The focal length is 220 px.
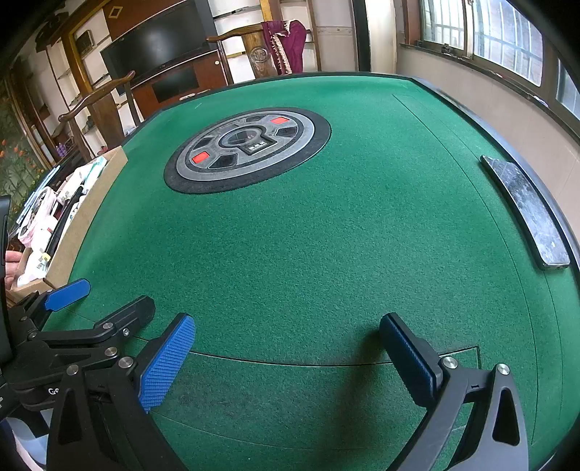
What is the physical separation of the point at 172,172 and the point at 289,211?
0.20 meters

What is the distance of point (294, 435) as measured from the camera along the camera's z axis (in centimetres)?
8.9

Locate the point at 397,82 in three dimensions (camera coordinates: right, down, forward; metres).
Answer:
(0.290, -0.441, 0.407)

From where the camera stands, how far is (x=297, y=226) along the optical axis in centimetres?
17.3

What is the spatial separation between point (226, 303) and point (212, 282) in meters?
0.02

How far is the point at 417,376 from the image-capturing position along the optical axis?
0.07 metres

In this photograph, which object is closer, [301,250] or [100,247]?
[301,250]

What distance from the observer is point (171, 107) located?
57.5cm

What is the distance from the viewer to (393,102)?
0.31 m

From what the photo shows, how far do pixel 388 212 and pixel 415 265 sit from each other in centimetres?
5.2

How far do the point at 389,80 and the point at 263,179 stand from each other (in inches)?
20.57

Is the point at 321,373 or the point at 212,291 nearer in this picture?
the point at 321,373

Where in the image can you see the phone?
(526, 214)

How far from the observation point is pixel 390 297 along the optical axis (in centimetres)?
12.7

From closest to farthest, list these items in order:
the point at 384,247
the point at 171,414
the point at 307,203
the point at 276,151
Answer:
the point at 171,414, the point at 384,247, the point at 307,203, the point at 276,151

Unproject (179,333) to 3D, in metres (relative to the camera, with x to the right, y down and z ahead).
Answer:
(-0.053, 0.041, 0.096)

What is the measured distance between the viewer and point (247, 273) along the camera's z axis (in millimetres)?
154

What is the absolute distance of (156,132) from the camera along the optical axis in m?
0.43
